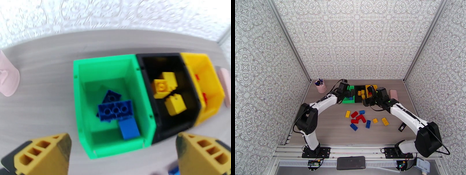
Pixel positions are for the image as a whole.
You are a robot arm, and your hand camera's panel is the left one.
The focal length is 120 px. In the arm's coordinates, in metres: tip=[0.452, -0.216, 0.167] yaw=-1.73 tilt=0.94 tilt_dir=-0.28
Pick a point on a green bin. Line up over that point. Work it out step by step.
Green bin: pixel (77, 100)
Where the gripper would land: (109, 140)
Offset right in the image ≈ -0.058 m
Offset up in the image ≈ 0.059 m
Image right, in the arm's axes = (cos(yaw), sin(yaw)) = (cos(-1.73), sin(-1.73)) = (-0.159, -0.987)
Image up, in the arm's axes = (-sin(yaw), cos(yaw)) = (0.987, -0.159)
Move = offset right * image right + offset up * image up = -0.058 * (-0.159, -0.987) + 0.059 * (0.987, -0.159) = (0.067, 0.048) m
New position = tip + move = (0.452, -0.216) + (0.067, 0.048) = (0.519, -0.168) m
Length of the move = sqrt(0.067^2 + 0.048^2) = 0.082 m
Lined up to begin with (within 0.02 m)? 0.082 >= 0.02, so no
